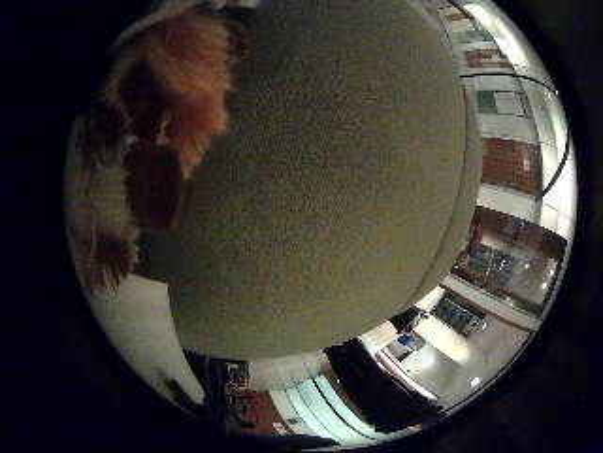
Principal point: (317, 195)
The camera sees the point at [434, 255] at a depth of 8.2 inches.
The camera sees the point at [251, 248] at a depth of 2.5 inches.
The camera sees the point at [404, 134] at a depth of 3.9 inches.
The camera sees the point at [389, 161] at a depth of 3.7 inches.
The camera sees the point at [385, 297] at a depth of 5.7 inches.
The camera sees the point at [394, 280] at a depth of 5.6 inches.
